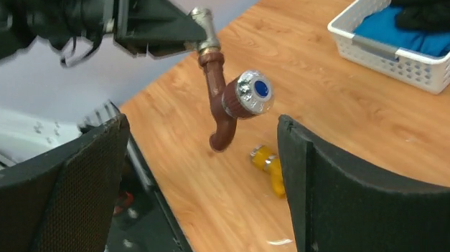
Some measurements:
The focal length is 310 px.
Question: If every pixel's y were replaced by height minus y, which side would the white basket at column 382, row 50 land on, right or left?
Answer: right

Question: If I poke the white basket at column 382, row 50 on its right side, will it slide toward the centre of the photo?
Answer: yes

